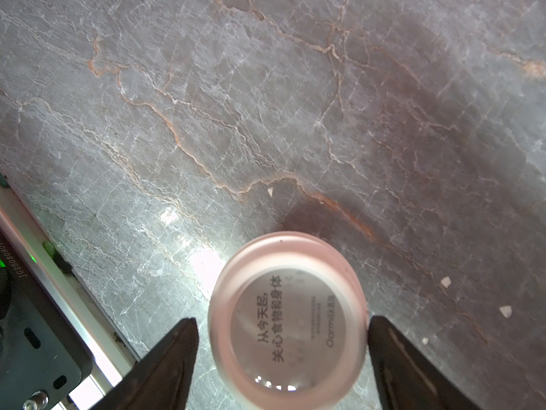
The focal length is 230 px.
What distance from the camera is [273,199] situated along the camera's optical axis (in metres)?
0.172

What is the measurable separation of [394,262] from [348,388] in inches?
4.13

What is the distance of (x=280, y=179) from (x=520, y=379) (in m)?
0.224

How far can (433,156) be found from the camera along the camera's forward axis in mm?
167

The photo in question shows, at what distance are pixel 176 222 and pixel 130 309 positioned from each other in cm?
7.0

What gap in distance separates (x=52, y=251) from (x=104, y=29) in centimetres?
16.2

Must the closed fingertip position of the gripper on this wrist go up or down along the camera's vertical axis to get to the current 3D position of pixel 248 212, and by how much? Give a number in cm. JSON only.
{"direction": "up", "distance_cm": 4.4}

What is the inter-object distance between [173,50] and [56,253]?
168 millimetres

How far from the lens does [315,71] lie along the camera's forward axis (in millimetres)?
170

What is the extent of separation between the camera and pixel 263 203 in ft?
0.566

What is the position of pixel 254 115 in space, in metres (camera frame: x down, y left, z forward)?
(-0.062, 0.014, 0.172)

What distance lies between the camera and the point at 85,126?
177 millimetres

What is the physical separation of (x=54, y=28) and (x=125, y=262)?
0.175 meters

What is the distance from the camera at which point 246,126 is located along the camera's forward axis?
0.173 m

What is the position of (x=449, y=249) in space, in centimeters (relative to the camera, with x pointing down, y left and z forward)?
(3.1, -13.1, 16.7)

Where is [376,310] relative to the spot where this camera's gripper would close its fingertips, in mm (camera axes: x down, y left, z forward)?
(23, -74, 74)

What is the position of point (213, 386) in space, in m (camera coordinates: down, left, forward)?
(0.126, 0.044, 0.175)

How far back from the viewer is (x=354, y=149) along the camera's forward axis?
0.556ft

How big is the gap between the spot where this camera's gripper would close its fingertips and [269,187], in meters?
0.098

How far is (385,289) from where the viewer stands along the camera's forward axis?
16.9 cm

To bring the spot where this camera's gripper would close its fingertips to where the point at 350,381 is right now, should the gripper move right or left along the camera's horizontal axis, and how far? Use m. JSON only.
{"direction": "right", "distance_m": 0.026}

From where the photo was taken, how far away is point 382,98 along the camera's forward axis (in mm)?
168
